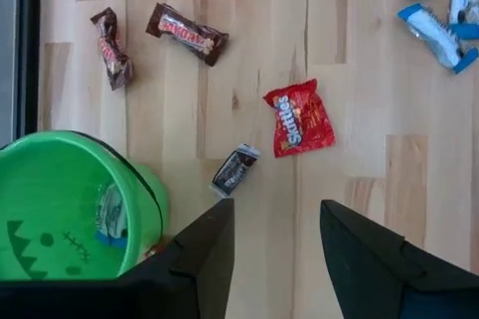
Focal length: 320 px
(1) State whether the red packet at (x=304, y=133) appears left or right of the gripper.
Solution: right
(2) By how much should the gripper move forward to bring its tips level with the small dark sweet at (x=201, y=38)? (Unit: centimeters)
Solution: ~29.9 cm
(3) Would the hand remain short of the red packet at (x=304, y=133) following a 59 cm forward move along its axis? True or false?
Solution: false
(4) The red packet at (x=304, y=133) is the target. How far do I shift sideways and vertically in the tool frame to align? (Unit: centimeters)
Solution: 5.1 cm to the right, 4.3 cm down
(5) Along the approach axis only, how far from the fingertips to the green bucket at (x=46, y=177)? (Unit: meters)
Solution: ~0.214 m
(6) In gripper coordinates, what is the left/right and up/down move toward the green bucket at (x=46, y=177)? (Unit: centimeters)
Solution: 22.6 cm to the left, 8.1 cm down
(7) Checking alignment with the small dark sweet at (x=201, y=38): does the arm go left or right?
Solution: left
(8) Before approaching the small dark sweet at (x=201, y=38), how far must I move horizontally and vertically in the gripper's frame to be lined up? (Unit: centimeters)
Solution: 6.7 cm to the left, 5.8 cm up
